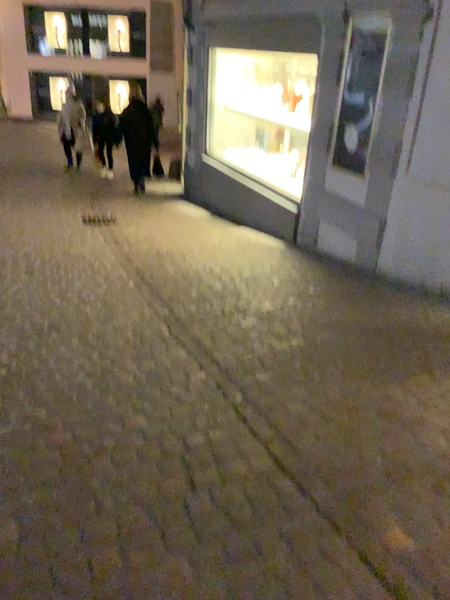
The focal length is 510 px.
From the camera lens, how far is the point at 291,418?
2.25 metres

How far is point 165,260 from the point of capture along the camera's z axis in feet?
13.2

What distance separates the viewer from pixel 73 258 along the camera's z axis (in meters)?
4.05

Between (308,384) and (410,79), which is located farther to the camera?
(410,79)

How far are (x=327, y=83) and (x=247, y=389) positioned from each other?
2.95m

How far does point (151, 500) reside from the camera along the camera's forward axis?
68.0 inches

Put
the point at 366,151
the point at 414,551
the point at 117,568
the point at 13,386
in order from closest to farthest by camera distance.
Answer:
the point at 117,568 < the point at 414,551 < the point at 13,386 < the point at 366,151

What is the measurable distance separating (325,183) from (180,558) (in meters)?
3.64

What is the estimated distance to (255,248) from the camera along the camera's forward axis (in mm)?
4296

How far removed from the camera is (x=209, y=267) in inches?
152

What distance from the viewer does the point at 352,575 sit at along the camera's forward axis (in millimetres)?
1505

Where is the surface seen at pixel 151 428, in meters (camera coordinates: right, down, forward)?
(-0.31, 0.53, 2.14)

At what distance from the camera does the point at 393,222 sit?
365cm

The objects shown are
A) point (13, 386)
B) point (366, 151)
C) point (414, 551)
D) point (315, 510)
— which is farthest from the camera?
point (366, 151)

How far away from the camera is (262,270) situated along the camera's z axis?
148 inches

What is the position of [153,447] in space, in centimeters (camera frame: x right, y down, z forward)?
(-28, 57, 201)

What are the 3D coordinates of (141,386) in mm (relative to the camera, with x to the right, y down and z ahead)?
(-402, 416, 2469)

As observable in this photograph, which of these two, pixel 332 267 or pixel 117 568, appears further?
pixel 332 267

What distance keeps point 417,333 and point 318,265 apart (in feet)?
3.53

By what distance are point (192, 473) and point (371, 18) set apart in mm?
3392

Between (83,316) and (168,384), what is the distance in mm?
909

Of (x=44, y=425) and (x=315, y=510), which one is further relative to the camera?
(x=44, y=425)

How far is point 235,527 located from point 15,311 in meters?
2.16
